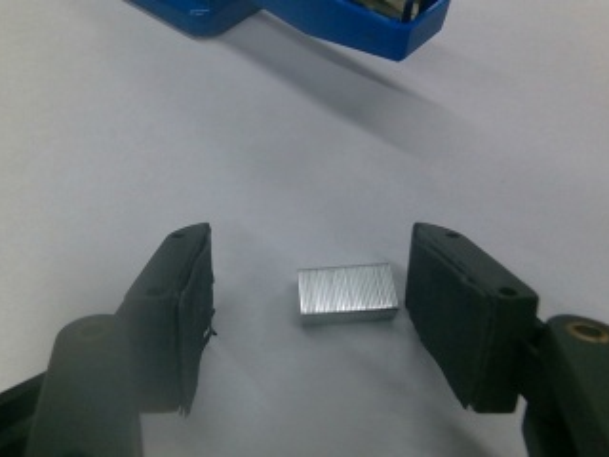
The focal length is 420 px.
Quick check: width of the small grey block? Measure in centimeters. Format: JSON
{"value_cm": 1.4}
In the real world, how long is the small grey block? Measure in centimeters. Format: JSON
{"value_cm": 2.4}
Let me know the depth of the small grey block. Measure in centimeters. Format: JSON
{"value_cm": 10.5}
